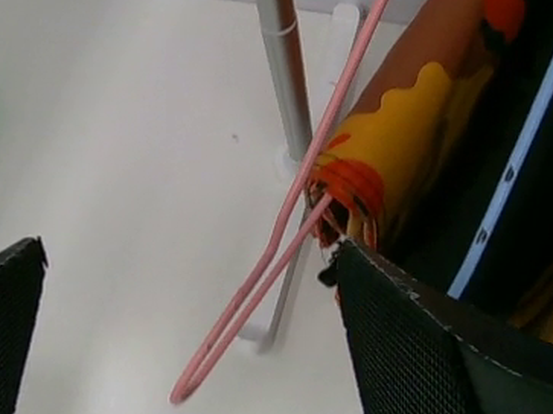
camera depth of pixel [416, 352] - 102 mm.
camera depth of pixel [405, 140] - 285 mm.
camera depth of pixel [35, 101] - 687 mm.
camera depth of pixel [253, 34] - 664 mm.
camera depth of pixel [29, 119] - 679 mm.
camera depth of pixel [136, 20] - 701 mm.
